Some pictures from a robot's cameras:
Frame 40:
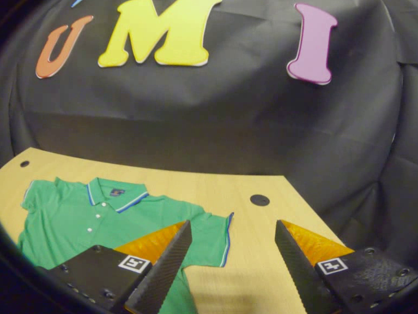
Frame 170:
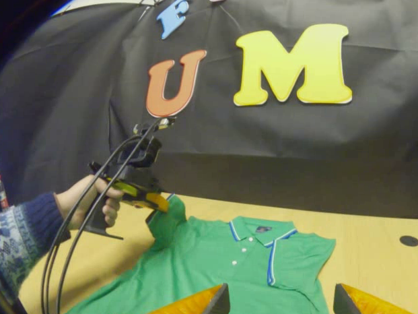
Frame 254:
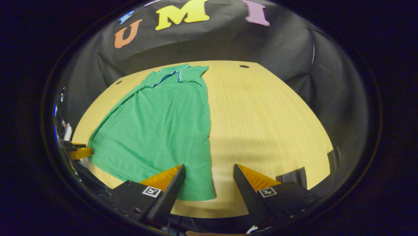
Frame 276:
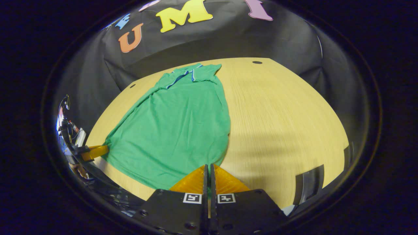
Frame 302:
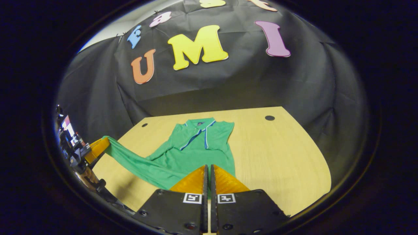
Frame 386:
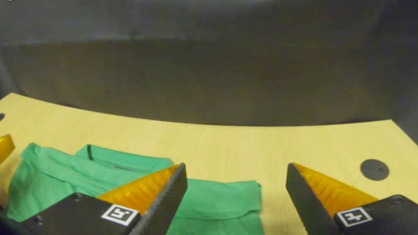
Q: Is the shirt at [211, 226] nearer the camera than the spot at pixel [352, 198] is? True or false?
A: False
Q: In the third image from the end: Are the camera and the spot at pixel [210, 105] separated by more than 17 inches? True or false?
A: False
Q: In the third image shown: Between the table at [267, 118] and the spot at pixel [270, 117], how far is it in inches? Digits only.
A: 0.5
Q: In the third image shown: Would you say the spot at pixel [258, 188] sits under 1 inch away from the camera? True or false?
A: False
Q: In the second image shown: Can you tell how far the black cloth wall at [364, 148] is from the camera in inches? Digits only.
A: 17.5
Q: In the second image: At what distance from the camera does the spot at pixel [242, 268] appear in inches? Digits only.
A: 13.9
